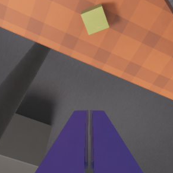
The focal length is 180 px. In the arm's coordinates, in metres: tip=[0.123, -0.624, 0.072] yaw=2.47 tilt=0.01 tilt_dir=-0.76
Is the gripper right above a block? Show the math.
Block: pixel (94, 19)
Going straight down, the gripper lands at: (90, 42)
Gap right in the image: about 0.004 m
Gap up in the image: about 0.032 m
Image right, in the arm's axes = (cos(yaw), sin(yaw)) = (cos(2.47), sin(2.47)) = (-0.783, 0.622)
Image up, in the arm's axes = (-sin(yaw), cos(yaw)) = (-0.622, -0.783)
Move = gap right * image right + gap up * image up = 0.004 * (-0.783, 0.622) + 0.032 * (-0.622, -0.783) = (-0.023, -0.023) m
Target = tip + move = (0.123, -0.624) + (-0.023, -0.023) = (0.100, -0.647) m
Distance to move = sqrt((-0.023)^2 + (-0.023)^2) = 0.033 m
Lined up (within 0.02 m)? 0.033 >= 0.02, so no
